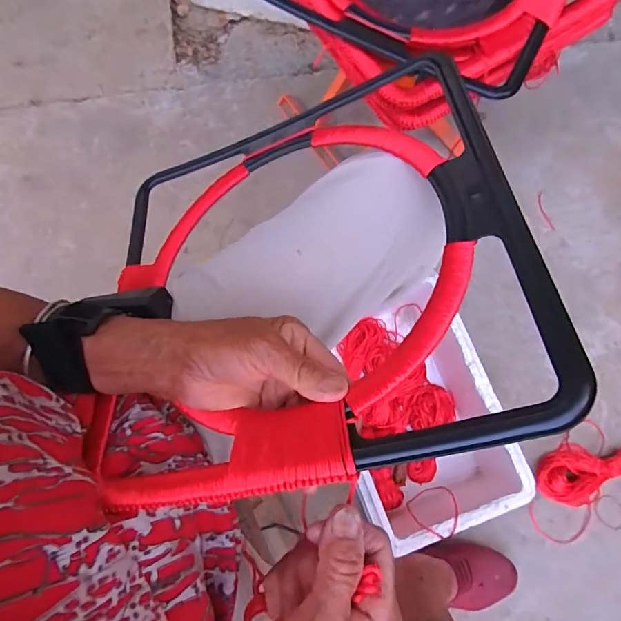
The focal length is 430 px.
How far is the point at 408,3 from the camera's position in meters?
0.531

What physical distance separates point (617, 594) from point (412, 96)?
2.553 feet

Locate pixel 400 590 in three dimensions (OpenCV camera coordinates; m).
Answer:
(0.112, 0.348, 0.535)

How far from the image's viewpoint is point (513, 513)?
0.702 meters

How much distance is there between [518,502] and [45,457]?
548mm

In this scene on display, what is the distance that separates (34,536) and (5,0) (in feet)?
4.167

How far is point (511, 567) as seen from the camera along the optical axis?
2.087 feet

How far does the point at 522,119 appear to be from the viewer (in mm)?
857

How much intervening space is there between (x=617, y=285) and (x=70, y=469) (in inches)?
35.85

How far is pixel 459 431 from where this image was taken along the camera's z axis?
0.749ft

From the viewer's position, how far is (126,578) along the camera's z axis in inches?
9.71

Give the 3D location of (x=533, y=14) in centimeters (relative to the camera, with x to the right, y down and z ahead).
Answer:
(24.1, -32.0, 46.6)

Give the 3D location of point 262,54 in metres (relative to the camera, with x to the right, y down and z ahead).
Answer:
(-0.102, -0.546, 0.916)

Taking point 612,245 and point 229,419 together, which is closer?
point 229,419

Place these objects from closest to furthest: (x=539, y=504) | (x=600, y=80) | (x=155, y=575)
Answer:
(x=155, y=575) → (x=539, y=504) → (x=600, y=80)

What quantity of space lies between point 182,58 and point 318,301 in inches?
31.67

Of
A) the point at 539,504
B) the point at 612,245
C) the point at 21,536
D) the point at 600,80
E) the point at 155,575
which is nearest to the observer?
the point at 21,536

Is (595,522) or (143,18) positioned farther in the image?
(143,18)

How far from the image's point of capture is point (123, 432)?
0.314m

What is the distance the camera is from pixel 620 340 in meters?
0.761

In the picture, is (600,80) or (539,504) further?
(600,80)

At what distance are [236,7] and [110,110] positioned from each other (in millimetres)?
350

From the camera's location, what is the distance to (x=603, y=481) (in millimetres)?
682
